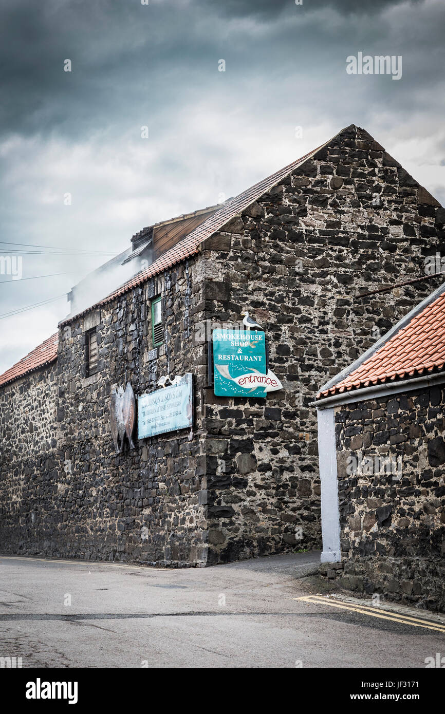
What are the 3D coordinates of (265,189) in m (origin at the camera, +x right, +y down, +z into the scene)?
(0.92, -3.61, 16.77)

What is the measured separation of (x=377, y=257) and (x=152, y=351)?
17.4ft

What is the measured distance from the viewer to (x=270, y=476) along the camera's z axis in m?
15.1

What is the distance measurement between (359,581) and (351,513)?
96 centimetres

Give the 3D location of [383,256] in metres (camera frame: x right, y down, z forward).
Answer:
(3.46, -2.16, 16.80)

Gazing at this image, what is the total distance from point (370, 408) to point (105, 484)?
9.57 meters

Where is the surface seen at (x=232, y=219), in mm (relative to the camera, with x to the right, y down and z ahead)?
(202, -2774, 15742)

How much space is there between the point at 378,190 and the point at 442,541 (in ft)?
31.0

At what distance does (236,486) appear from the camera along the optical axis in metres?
14.8

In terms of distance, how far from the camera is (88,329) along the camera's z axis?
20578 millimetres

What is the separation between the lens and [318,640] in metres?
7.73

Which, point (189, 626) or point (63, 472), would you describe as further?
point (63, 472)

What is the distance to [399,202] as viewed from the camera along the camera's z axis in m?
17.1

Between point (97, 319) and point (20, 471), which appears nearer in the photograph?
point (97, 319)

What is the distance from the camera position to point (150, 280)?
17.5 metres

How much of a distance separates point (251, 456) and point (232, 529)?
4.66 ft

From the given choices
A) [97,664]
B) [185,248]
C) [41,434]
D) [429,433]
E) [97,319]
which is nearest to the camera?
[97,664]

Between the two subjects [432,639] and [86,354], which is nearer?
[432,639]

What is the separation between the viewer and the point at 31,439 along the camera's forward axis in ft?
80.4

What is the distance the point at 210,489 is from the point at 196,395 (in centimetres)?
187

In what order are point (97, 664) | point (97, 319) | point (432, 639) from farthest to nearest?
point (97, 319) → point (432, 639) → point (97, 664)

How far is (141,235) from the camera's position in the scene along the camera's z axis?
23422mm

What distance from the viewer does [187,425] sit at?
15219 millimetres
